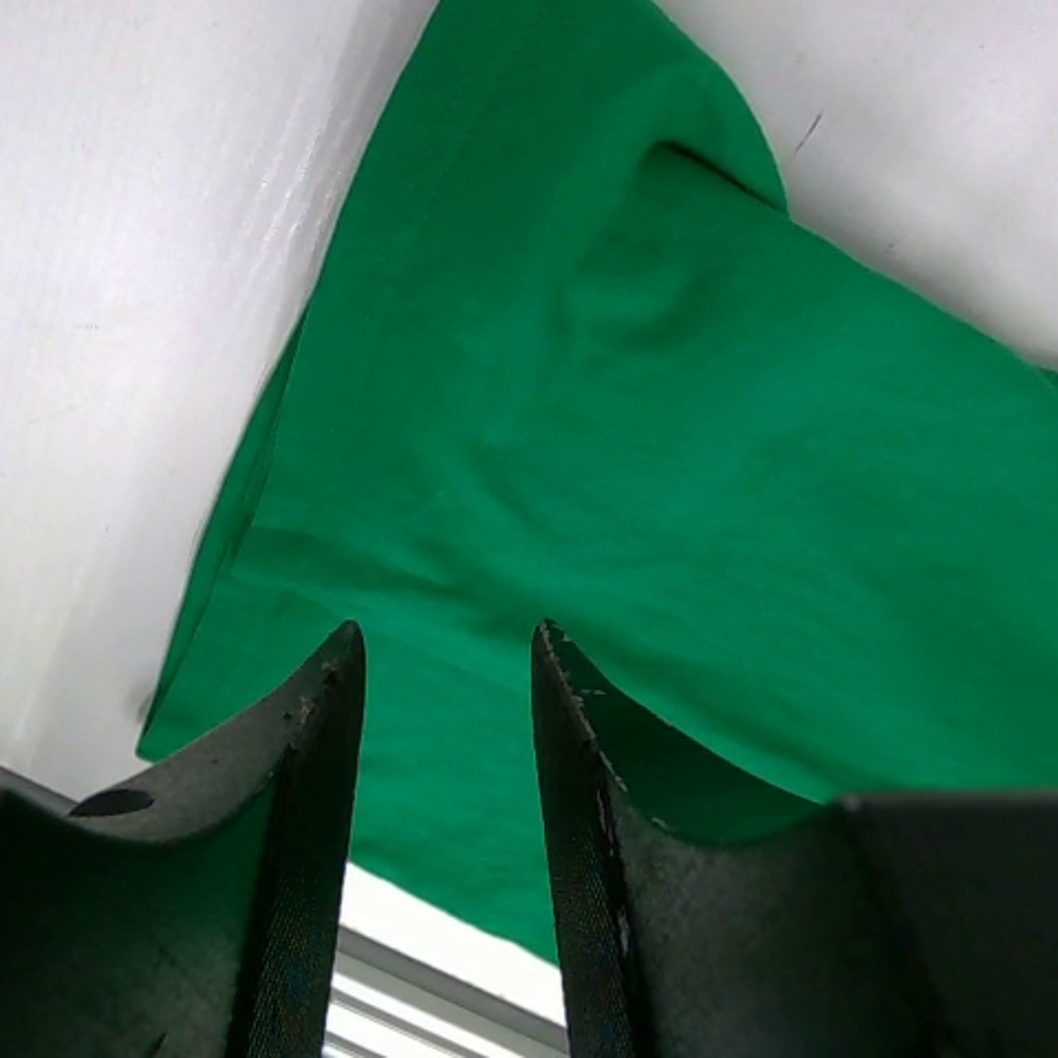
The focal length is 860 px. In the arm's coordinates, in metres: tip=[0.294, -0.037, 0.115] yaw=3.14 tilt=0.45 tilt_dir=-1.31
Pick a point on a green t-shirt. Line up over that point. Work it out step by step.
Green t-shirt: pixel (583, 391)
Going straight down, the gripper lands at: (484, 434)
Gap right in the image ≈ 0.026 m
Gap up in the image ≈ 0.013 m
Image right, in the arm's axes = (cos(yaw), sin(yaw)) = (cos(3.14), sin(3.14)) = (-1.000, 0.002)
Image up, in the arm's axes = (-sin(yaw), cos(yaw)) = (-0.002, -1.000)
Move = gap right × image right + gap up × image up = 0.026 × (-1.000, 0.002) + 0.013 × (-0.002, -1.000) = (-0.026, -0.013) m
Target = tip + move = (0.294, -0.037) + (-0.026, -0.013) = (0.268, -0.050) m
Length of the move = √((-0.026)² + (-0.013)²) = 0.029 m
Lined up already (within 0.02 m)? 0.029 ≥ 0.02, so no
